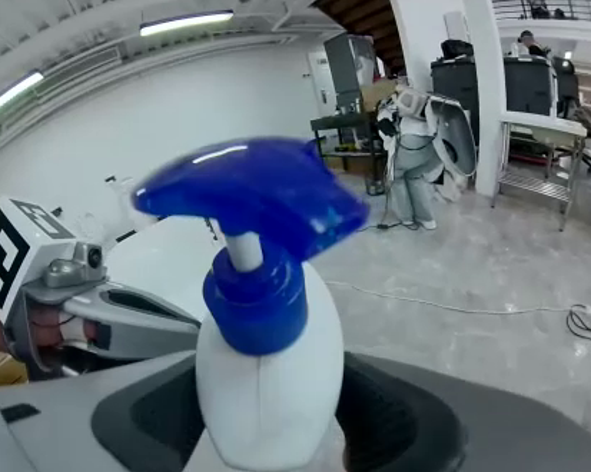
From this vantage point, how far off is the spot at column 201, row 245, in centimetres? The spot at column 201, row 245 sits about 107.9 centimetres away.
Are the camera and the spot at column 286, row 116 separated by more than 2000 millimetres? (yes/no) yes
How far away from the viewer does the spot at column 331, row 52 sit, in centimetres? Approximately 274.4 centimetres.
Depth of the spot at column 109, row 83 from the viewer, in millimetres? Approximately 2285 millimetres.
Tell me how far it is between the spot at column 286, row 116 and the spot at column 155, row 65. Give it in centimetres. About 266.4 centimetres apart.
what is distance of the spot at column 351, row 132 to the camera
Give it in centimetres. 288.1 centimetres from the camera.
